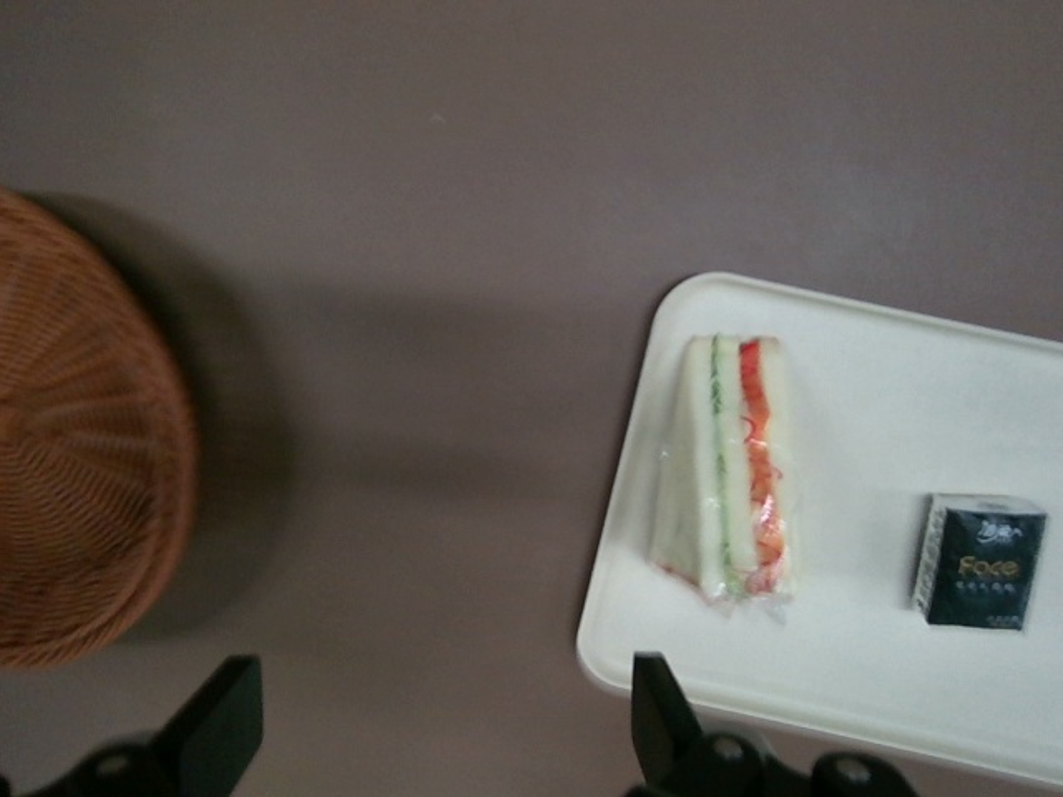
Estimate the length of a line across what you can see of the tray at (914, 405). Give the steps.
Physical size ≈ 26.7 cm
Edge pixels: (814, 734), (902, 313)
Size in pixels = √((902 - 814)² + (734 - 313)²) = 430 px
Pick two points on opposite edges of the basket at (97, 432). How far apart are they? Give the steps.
Physical size ≈ 22.2 cm
Edge pixels: (97, 253), (97, 648)
Size in pixels = 648 - 253 = 395 px
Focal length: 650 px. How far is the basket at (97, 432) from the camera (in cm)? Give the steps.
Depth = focal length · physical size / size in pixels = 650 · 22.2 / 395 = 36.5 cm
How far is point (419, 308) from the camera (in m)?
0.375
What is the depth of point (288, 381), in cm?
39.0
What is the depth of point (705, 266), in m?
0.358
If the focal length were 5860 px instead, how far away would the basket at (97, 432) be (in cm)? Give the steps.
Depth = focal length · physical size / size in pixels = 5860 · 22.2 / 395 = 329.3 cm
